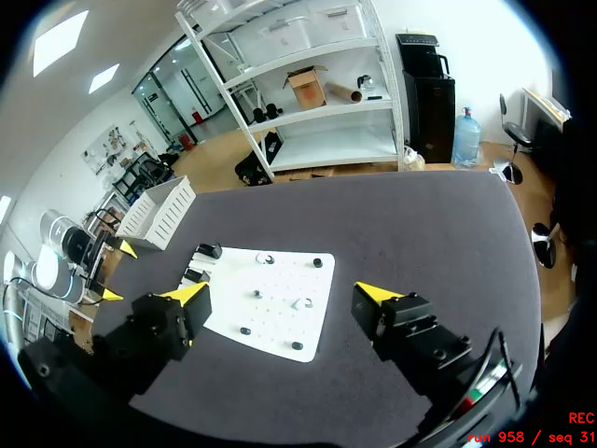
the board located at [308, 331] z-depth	22.1 cm
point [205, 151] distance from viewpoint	341.0 cm
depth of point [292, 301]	25.8 cm
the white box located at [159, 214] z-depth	46.2 cm
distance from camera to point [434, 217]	25.5 cm
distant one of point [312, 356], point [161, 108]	point [161, 108]
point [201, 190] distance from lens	235.1 cm
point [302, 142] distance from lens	181.8 cm
